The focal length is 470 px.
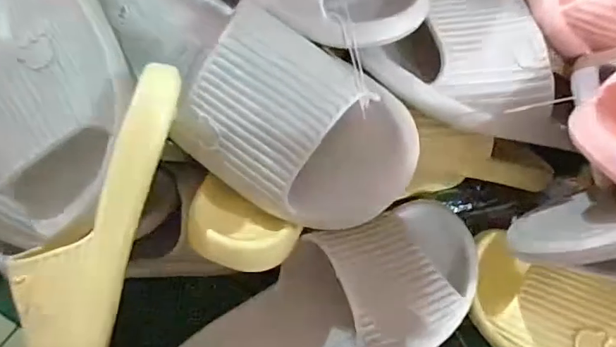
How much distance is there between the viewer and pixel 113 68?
324mm

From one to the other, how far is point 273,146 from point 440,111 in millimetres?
116

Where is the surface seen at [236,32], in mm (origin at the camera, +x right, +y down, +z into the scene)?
(-44, -85, 293)

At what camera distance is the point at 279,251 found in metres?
0.327

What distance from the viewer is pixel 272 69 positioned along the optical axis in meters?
0.291

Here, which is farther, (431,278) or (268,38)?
(431,278)

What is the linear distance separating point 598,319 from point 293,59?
28.4 cm

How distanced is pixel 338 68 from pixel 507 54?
12.2cm

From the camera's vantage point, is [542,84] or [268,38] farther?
[542,84]

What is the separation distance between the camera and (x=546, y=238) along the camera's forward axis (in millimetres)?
311

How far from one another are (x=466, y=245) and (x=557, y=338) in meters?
0.094

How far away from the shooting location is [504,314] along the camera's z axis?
375mm

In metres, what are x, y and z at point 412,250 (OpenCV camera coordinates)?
(0.082, 0.060, 0.373)

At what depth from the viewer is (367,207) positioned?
30.4 centimetres

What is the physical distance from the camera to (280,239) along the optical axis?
1.068 ft

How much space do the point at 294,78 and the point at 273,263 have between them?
0.127 m

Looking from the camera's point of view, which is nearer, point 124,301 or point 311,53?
point 311,53

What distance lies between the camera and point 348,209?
306 millimetres

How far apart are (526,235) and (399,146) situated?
0.358ft

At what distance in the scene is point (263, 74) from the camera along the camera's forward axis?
0.953ft

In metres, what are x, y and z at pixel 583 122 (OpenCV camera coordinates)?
(0.166, -0.030, 0.294)
